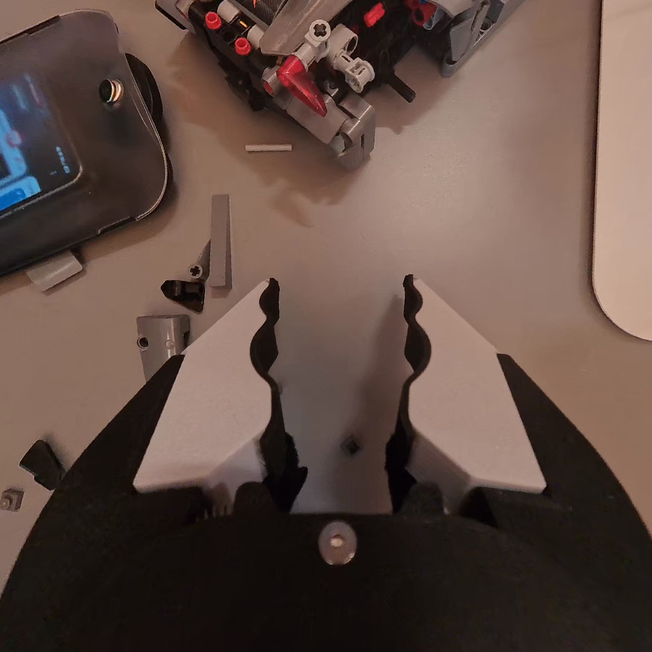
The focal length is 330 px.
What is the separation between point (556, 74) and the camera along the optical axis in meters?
0.159

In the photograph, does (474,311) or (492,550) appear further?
(474,311)

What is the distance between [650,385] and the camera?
15.2 centimetres

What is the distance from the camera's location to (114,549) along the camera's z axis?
5.5 cm

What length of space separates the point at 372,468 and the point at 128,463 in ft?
0.396

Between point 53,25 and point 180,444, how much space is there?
0.225 metres

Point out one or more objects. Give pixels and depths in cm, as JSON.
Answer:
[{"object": "cased phone", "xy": [31, 148], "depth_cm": 16.1}]

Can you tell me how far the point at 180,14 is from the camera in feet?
0.464

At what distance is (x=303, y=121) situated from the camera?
0.446 ft

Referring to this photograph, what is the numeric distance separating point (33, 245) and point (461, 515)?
8.19 inches

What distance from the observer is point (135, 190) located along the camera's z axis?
0.160 meters

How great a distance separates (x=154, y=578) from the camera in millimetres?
48

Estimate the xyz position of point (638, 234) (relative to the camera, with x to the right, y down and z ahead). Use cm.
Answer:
(15.2, -4.5, 15.1)

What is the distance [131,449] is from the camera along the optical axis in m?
0.069

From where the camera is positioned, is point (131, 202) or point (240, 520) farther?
point (131, 202)

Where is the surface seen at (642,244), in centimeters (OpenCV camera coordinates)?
(15.4, -4.0, 15.0)

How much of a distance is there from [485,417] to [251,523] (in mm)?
52
